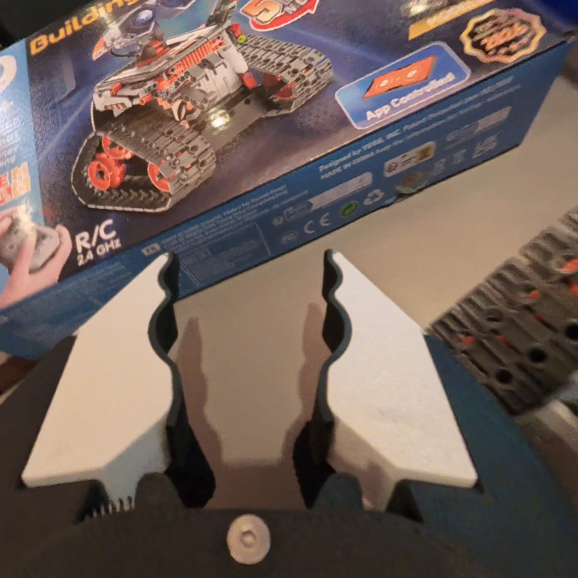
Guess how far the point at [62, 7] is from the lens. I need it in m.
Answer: 0.84 meters.
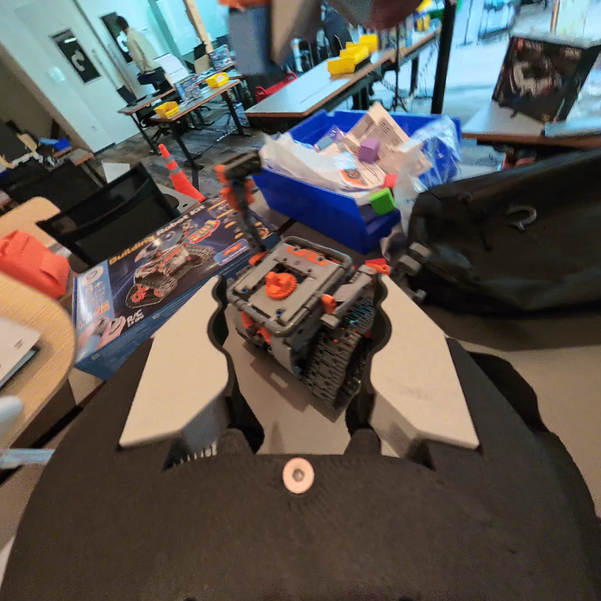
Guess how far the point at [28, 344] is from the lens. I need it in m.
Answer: 0.16 meters.
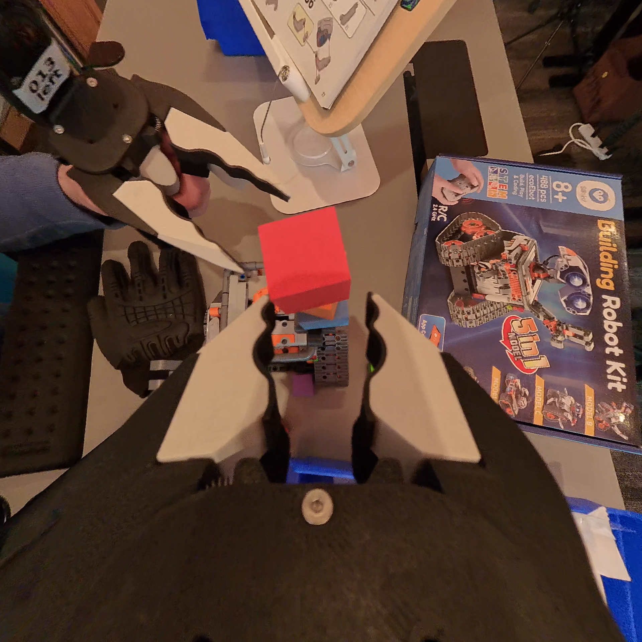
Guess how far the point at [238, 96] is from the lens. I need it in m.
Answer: 0.47 meters.
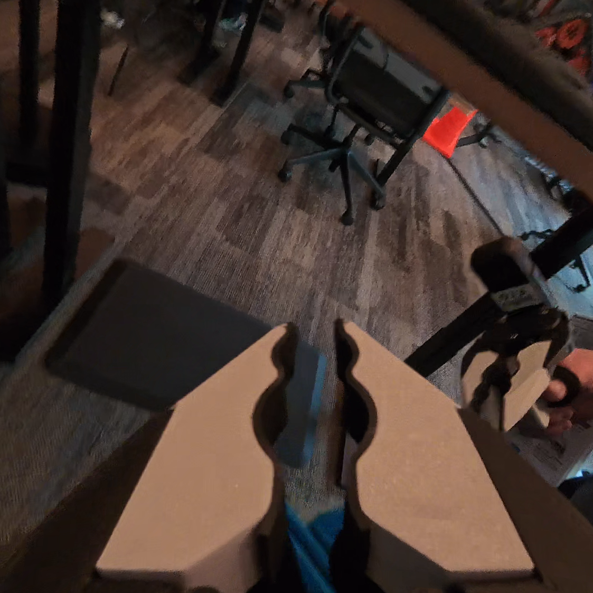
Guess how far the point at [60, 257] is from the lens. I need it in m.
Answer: 1.17 meters.
